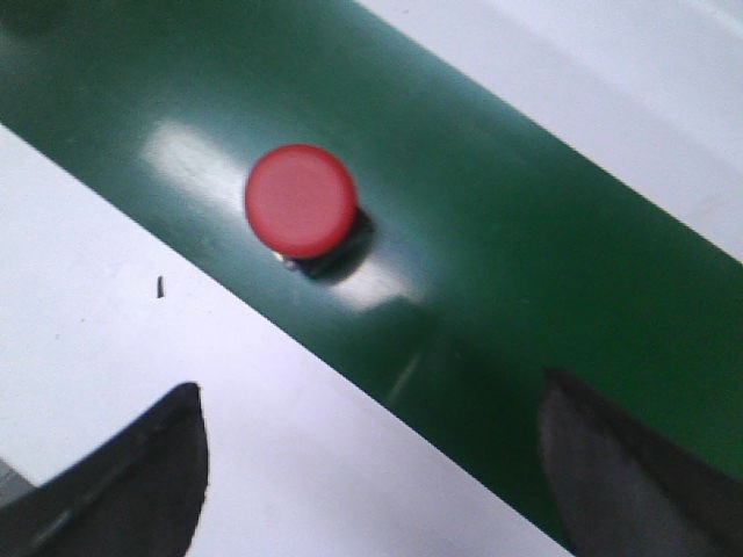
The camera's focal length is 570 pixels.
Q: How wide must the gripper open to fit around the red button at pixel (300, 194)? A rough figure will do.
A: Roughly 36 mm.
